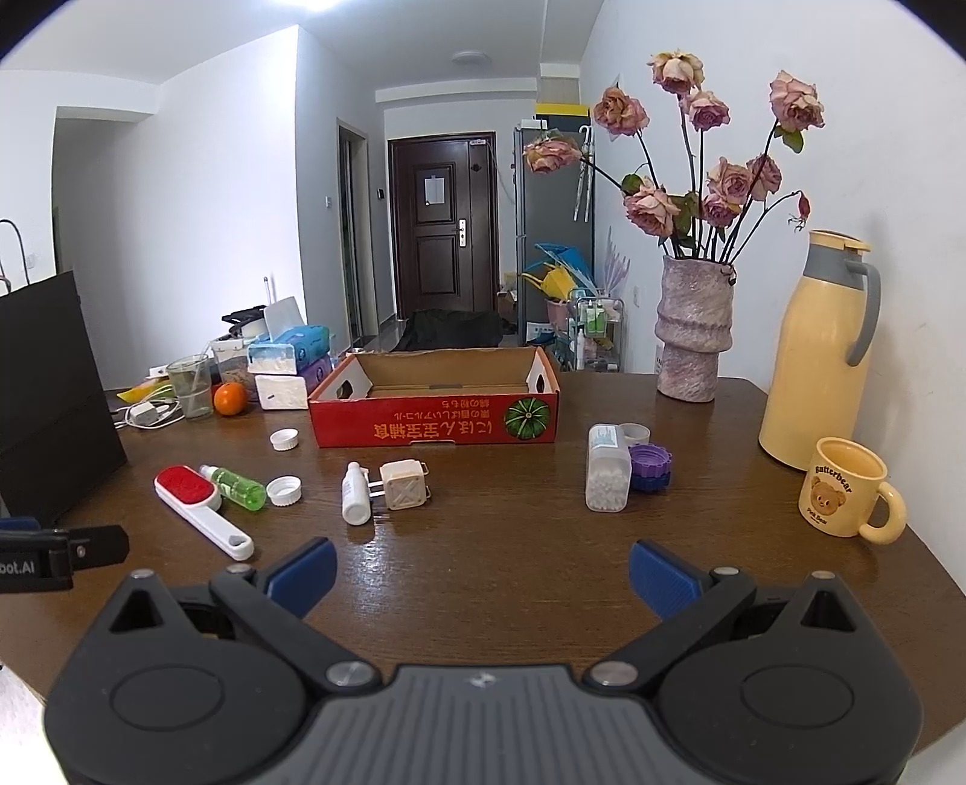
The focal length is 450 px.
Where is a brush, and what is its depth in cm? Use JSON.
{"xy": [198, 505], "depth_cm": 42.6}
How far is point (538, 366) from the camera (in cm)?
71.6
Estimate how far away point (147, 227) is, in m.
2.522
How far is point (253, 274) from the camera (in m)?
2.703
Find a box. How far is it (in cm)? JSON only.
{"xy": [434, 422], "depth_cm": 57.4}
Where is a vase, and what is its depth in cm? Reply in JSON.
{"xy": [694, 330], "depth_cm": 65.0}
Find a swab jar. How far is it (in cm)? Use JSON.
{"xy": [609, 477], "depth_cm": 43.2}
